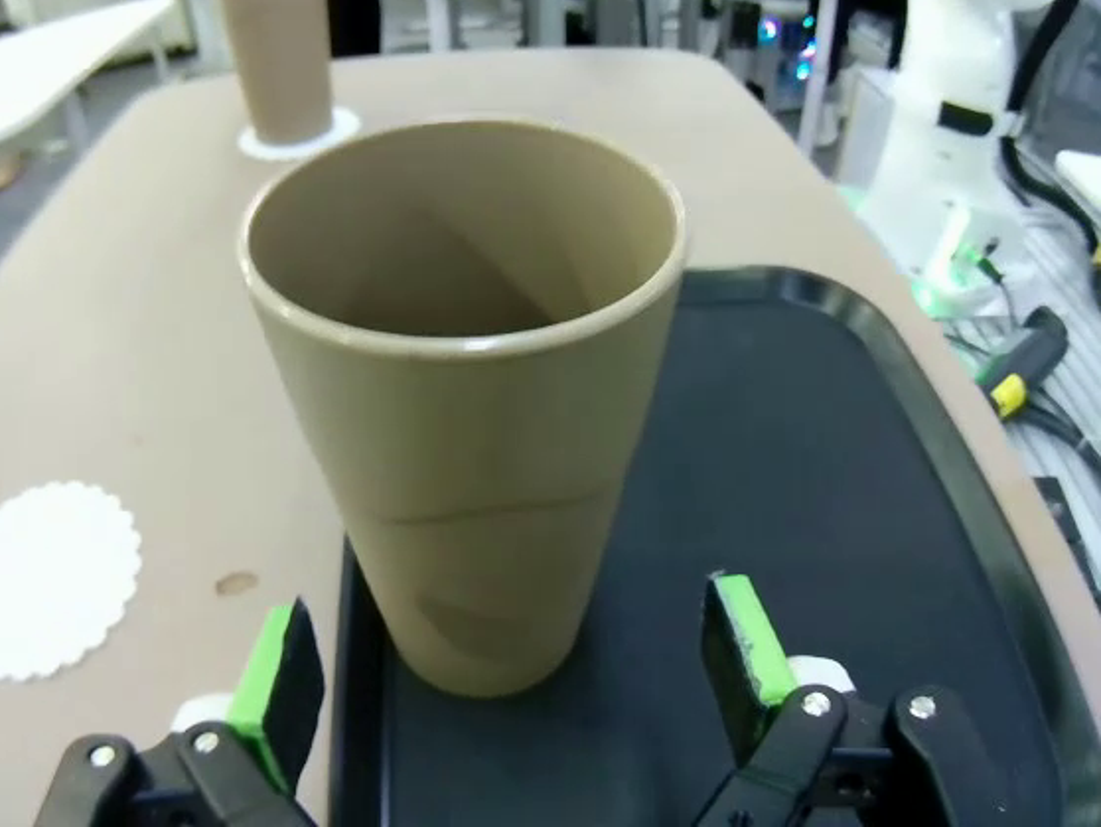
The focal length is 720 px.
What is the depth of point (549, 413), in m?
0.114
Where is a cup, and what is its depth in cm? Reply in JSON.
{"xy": [462, 283], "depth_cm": 18.8}
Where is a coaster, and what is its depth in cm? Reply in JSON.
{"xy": [42, 581], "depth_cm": 25.0}
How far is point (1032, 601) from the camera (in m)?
0.205
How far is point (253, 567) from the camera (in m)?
0.258
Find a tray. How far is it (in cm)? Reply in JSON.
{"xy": [806, 462], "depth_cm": 27.9}
